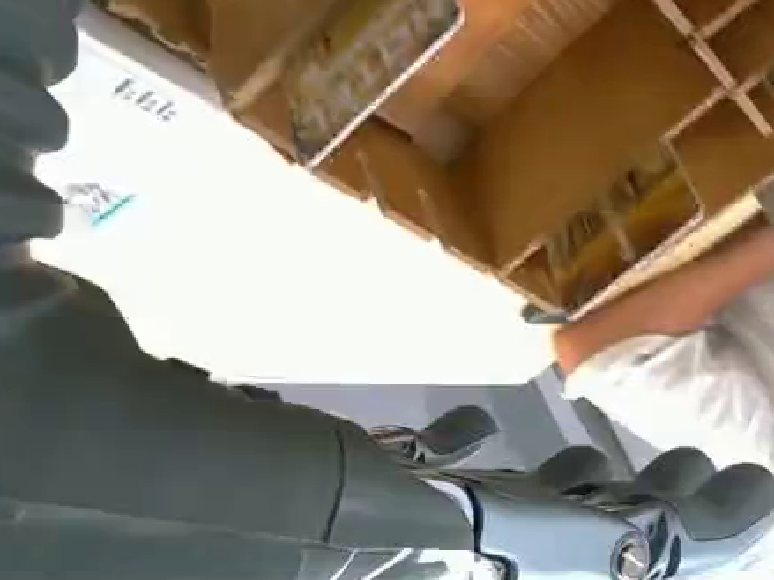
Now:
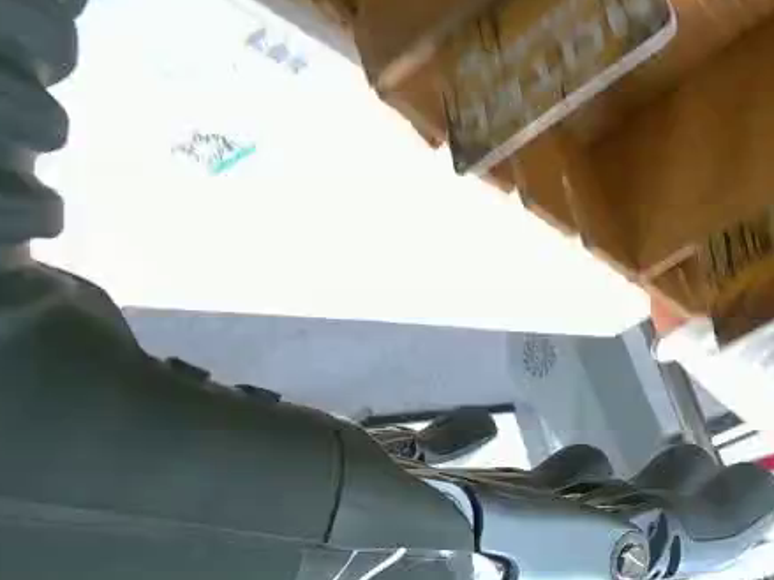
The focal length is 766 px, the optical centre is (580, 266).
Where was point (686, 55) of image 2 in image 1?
[517, 75]
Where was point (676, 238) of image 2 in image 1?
[526, 234]
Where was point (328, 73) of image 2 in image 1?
[198, 119]
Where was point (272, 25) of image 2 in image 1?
[139, 75]
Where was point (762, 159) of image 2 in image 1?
[591, 155]
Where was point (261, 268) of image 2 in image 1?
[152, 328]
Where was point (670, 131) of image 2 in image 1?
[514, 143]
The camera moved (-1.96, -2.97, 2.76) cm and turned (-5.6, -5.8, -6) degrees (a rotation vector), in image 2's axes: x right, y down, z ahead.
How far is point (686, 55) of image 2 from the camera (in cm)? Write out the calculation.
In image 1: (517, 75)
Lens distortion: small
With the camera's turn undone = (517, 75) rotated by (5.6, 5.8, 6) degrees = (619, -8)
Parallax in x = 619 - 686 = -67 px
Pixels from centre = 619 - 580 = 39 px
Depth = (focal length · move right - pixels from centre · move ahead) / parallax = (766 · (-1.96) - 39 · 2.76) / (-67) = (-1501.36 - 107.64) / (-67) = -1609 / (-67) = 24.0 cm
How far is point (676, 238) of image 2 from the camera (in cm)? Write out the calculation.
In image 1: (526, 234)
Lens distortion: small
With the camera's turn undone = (526, 234) rotated by (5.6, 5.8, 6) degrees = (611, 157)
Parallax in y = 157 - 238 = -81 px
Pixels from centre = 157 - 266 = -109 px
Depth = (focal length · move down - pixels from centre · move ahead) / parallax = (766 · (-2.97) - (-109) · 2.76) / (-81) = (-2275.02 - (-300.84)) / (-81) = -1974.18 / (-81) = 24.4 cm
